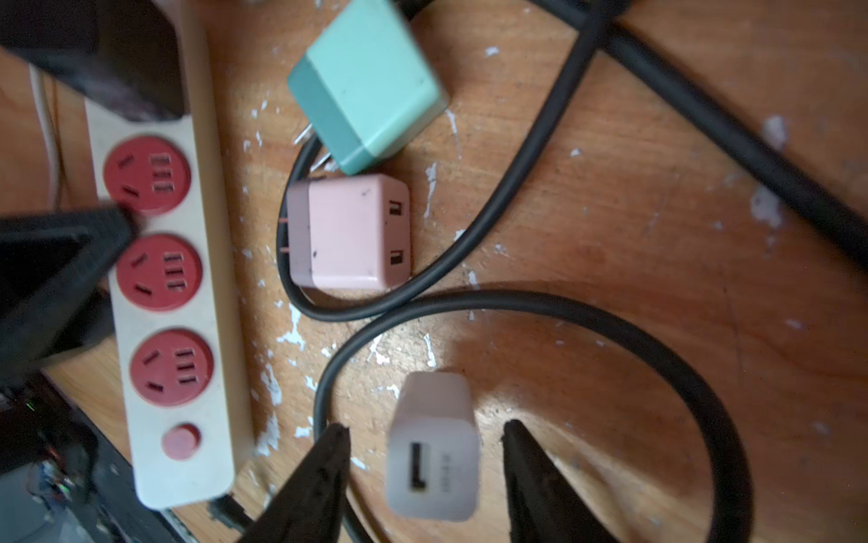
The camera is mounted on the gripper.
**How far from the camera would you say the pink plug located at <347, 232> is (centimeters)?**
11.3 cm.

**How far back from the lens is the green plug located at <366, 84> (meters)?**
0.102 m.

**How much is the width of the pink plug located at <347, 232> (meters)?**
0.050 m.

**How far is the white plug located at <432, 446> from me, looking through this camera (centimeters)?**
8.4 cm.

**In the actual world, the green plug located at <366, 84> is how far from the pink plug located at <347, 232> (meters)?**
0.047 m.

